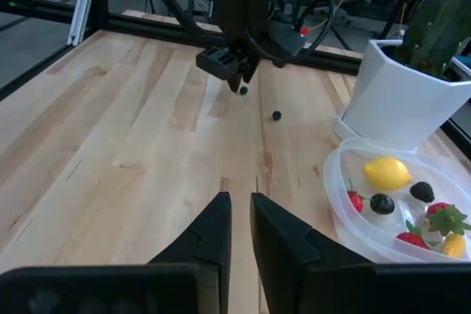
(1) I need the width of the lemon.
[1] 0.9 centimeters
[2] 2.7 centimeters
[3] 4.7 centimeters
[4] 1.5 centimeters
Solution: 3
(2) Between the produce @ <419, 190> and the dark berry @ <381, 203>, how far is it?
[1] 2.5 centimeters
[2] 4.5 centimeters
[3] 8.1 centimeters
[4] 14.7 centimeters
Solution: 3
